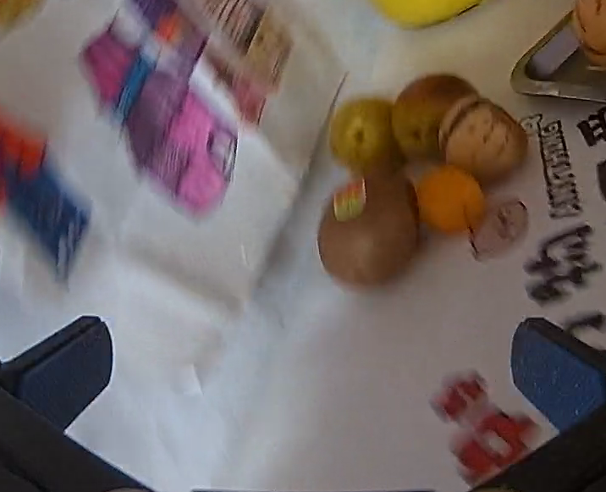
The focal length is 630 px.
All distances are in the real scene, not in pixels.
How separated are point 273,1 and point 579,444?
1.541 ft

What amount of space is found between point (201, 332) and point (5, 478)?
218 millimetres

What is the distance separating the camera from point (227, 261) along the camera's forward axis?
0.326 metres

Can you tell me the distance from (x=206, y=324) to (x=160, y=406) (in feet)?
0.145

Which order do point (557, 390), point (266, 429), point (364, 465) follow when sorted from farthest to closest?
point (266, 429) → point (364, 465) → point (557, 390)

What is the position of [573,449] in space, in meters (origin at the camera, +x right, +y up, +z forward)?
(0.035, -0.027, 0.073)

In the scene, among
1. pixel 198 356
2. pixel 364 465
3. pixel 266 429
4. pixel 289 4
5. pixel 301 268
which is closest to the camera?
pixel 364 465

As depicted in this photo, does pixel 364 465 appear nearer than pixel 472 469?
No

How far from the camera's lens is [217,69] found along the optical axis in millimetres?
384

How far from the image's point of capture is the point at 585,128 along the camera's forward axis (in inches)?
12.20

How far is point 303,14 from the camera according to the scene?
0.527 m

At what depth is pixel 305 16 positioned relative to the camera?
0.529 m

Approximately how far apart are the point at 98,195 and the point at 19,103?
5.7 centimetres

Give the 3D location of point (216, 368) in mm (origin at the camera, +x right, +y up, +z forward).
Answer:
(-44, -63, 313)

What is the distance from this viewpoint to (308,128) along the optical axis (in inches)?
17.46

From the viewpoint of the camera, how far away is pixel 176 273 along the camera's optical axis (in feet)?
0.979

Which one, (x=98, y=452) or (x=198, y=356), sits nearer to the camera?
(x=98, y=452)

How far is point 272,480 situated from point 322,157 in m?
0.266

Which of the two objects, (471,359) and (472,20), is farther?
(472,20)

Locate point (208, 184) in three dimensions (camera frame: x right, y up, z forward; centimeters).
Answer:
(-5.2, 3.4, 34.5)

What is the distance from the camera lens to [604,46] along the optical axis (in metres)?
0.301

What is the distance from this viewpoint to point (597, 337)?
215 millimetres

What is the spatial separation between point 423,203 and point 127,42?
0.185 meters
